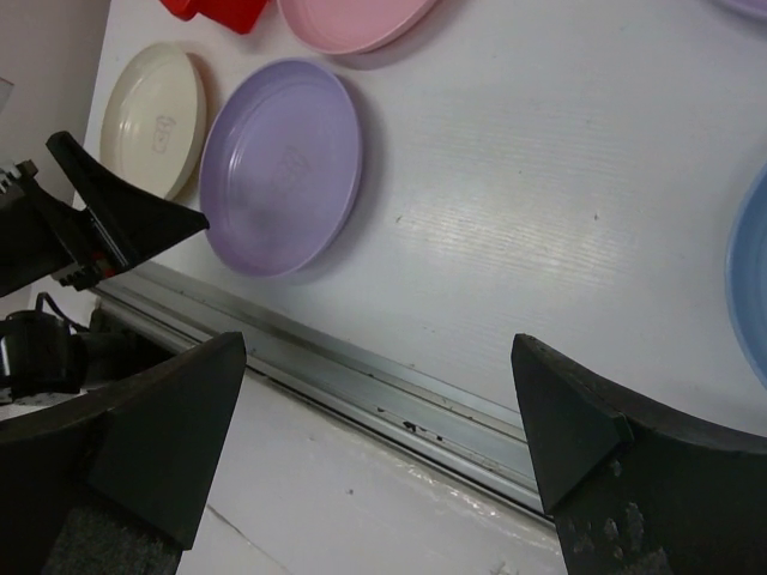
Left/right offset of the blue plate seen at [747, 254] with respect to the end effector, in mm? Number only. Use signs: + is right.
188
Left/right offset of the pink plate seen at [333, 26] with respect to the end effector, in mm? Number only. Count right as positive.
-51
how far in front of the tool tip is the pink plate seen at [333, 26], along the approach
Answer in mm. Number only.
365
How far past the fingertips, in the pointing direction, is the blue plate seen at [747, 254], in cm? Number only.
8.7
